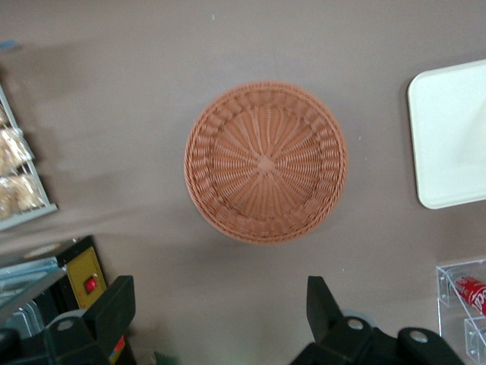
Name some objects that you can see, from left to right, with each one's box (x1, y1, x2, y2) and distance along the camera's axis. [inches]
- clear plastic food package: [0, 128, 33, 176], 22.0 in
- clear plastic food package: [0, 104, 9, 125], 21.8 in
- clear plastic food package: [0, 174, 45, 219], 22.4 in
- light gray rack: [0, 85, 58, 230], 22.7 in
- round wicker basket: [185, 81, 347, 244], 22.3 in
- white plastic tray: [408, 60, 486, 209], 22.0 in
- clear acrylic box: [437, 259, 486, 365], 25.1 in

